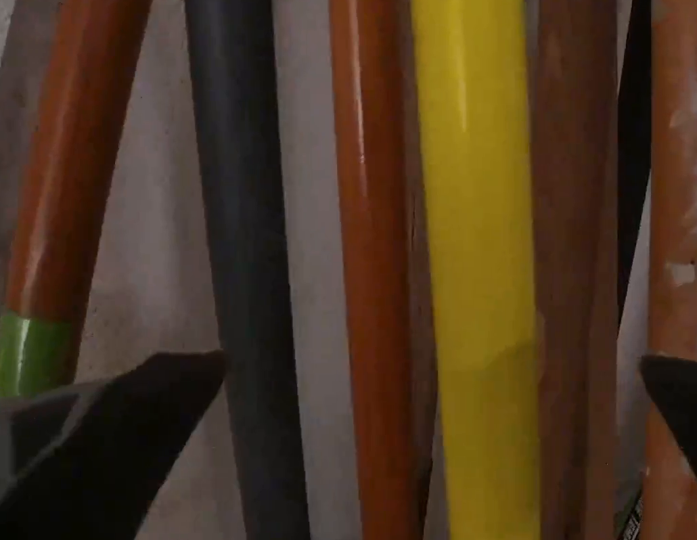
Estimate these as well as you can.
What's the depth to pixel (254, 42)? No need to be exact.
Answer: I'd say 22 centimetres.
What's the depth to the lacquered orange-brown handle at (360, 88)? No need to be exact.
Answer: I'd say 20 centimetres.
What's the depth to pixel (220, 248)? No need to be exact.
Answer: I'd say 25 centimetres.
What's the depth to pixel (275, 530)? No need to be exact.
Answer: I'd say 31 centimetres.
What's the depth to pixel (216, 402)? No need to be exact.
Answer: I'd say 43 centimetres.
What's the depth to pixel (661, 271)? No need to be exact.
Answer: I'd say 19 centimetres.
